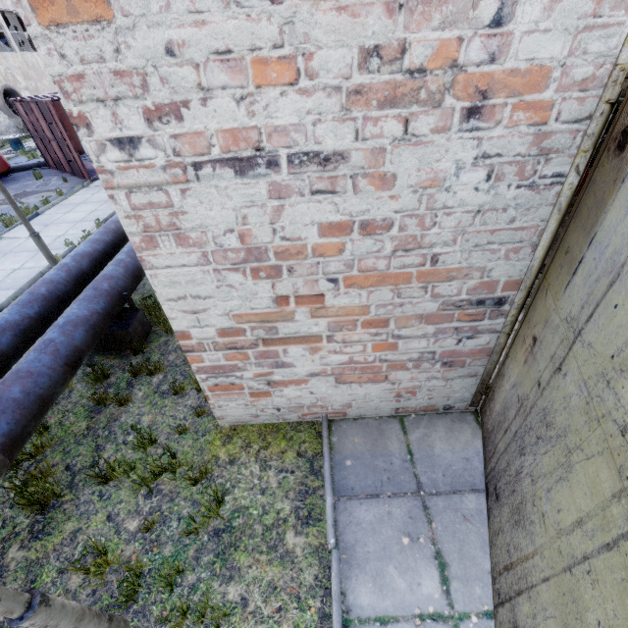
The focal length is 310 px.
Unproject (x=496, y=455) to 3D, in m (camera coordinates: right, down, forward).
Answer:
(1.89, 1.47, 3.25)

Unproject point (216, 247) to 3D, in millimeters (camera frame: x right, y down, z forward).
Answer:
(-816, -553, 2623)

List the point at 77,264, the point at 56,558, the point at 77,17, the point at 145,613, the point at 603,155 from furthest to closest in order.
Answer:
the point at 77,264
the point at 56,558
the point at 145,613
the point at 603,155
the point at 77,17

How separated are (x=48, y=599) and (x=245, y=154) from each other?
329cm

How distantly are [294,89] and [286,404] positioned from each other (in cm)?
335

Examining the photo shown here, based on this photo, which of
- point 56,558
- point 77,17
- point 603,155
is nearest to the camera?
point 77,17

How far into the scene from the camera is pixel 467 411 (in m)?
4.27

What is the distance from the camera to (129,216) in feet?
7.99

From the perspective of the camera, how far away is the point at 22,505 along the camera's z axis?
364cm

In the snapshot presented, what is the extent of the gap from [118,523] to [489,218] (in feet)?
15.9

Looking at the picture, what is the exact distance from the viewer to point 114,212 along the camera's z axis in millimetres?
10891

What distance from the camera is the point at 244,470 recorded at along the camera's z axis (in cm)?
387

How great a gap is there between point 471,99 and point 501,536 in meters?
3.48

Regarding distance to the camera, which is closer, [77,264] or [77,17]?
[77,17]

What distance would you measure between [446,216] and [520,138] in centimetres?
65

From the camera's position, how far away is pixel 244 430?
4289mm

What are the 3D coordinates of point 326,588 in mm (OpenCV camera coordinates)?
(116, 2595, 2971)

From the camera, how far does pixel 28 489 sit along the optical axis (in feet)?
11.8

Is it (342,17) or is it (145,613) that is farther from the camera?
(145,613)

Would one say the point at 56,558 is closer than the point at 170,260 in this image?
No

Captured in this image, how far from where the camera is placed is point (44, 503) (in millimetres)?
3664

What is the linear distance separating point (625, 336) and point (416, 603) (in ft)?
9.44

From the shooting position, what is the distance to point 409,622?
9.04 ft
